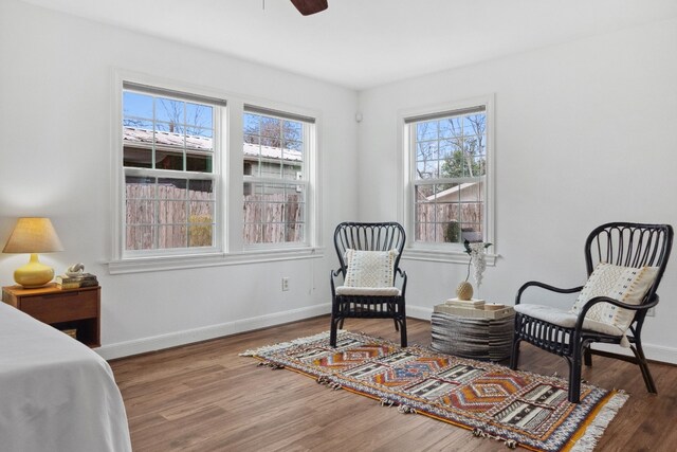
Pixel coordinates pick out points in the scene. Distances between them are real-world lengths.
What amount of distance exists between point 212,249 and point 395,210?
198 cm

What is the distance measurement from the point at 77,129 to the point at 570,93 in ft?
12.6

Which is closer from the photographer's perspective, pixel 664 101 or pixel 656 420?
pixel 656 420

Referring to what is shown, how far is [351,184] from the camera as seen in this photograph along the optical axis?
5.52 meters

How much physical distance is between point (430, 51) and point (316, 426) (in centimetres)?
322

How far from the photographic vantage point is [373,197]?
5.43 m

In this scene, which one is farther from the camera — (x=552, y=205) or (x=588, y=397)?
(x=552, y=205)

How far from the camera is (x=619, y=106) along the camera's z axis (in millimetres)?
3748

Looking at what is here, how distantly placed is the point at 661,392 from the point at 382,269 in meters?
2.11

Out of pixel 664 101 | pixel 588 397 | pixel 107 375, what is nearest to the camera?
pixel 107 375

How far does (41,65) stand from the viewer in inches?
131

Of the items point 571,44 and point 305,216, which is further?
point 305,216

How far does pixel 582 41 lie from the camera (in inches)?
154

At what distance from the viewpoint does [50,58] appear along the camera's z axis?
11.0 feet

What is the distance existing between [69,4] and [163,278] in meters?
2.07

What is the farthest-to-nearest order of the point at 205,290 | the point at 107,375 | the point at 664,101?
the point at 205,290 > the point at 664,101 > the point at 107,375

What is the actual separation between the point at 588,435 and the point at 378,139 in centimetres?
369

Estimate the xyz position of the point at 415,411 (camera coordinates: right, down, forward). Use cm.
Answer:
(42, 102, 268)

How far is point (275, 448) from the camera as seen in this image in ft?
7.45

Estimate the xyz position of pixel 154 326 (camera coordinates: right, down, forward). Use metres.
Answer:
(-1.47, 0.81, 3.91)

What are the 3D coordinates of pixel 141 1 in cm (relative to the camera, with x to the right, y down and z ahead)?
(-132, -150, 326)

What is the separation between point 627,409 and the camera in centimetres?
270

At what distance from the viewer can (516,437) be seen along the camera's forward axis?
7.70ft
